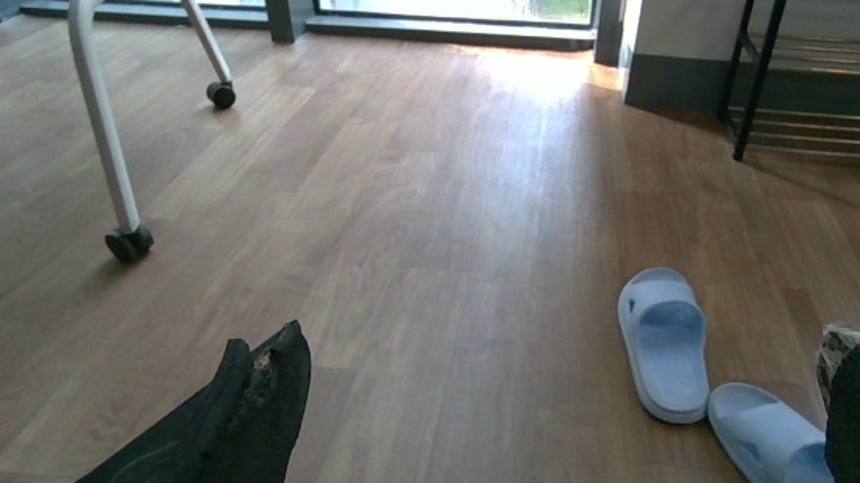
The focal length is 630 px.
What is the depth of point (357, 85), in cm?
144.5
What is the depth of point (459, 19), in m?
1.783
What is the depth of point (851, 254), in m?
0.929
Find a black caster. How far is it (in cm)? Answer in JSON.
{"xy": [134, 245], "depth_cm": 89.8}
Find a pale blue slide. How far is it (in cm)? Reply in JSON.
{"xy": [661, 315], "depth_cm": 75.6}
